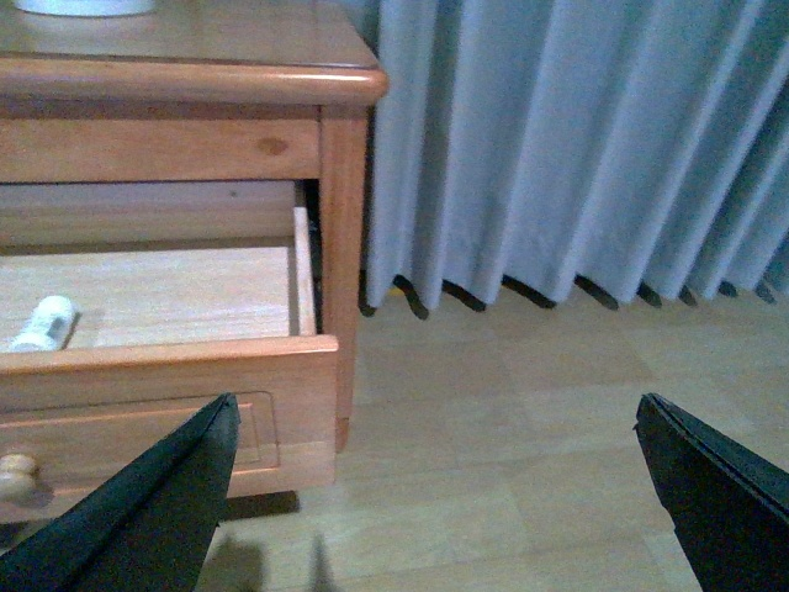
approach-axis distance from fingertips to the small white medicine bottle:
246 mm
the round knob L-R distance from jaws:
left: 225 mm
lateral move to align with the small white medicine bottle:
left: 285 mm
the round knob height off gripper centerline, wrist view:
down: 157 mm
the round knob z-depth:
281 mm
